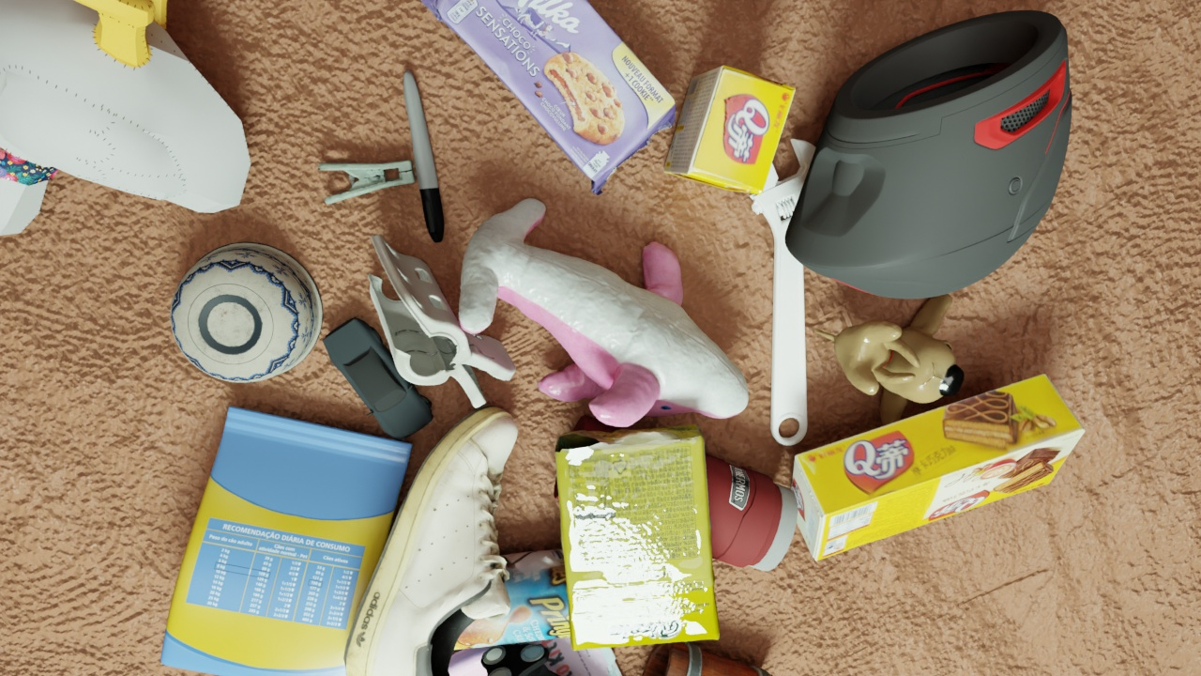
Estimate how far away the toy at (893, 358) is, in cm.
73.9
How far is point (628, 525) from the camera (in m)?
0.666
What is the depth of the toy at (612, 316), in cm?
71.0
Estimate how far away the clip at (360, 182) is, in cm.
69.7
